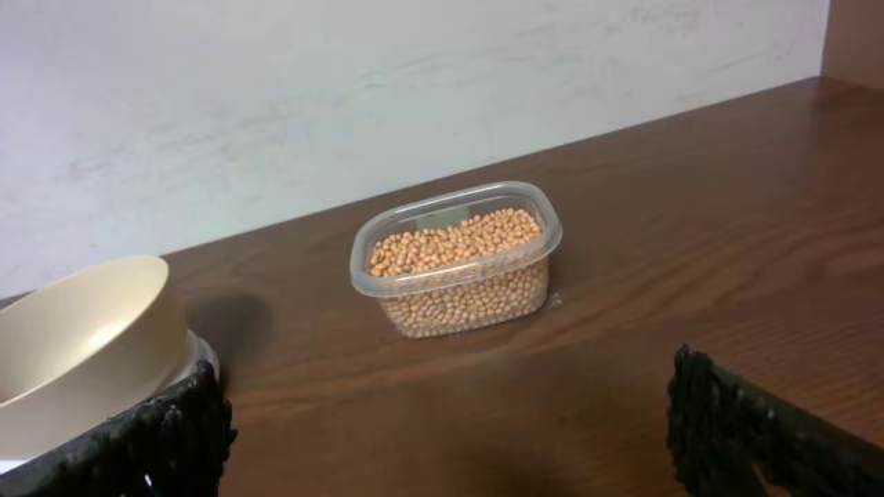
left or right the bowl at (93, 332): Left
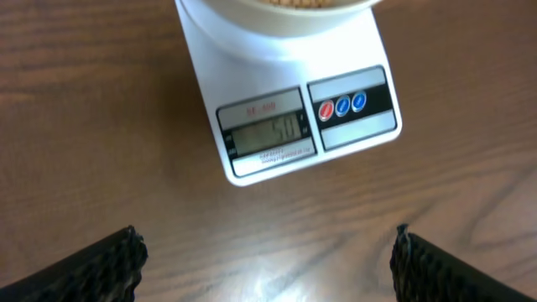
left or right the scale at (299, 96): Right
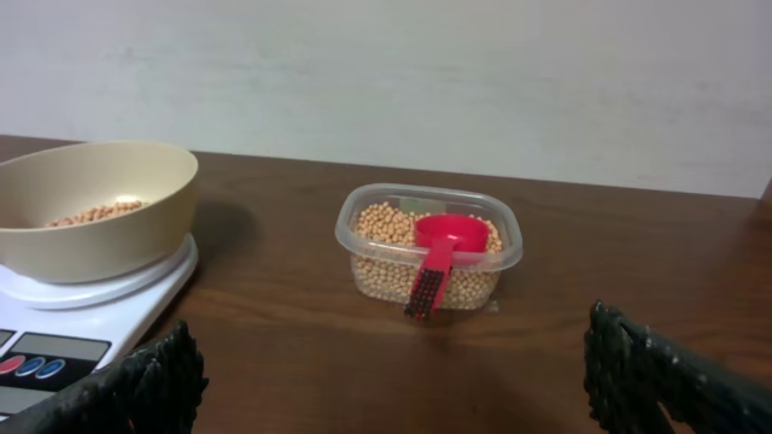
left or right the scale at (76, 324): Left
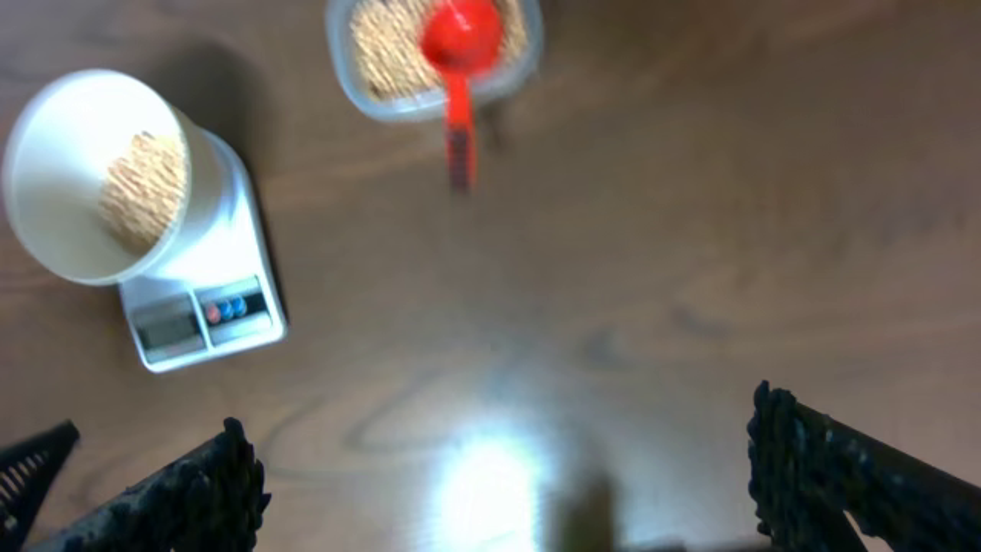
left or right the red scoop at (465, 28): Left
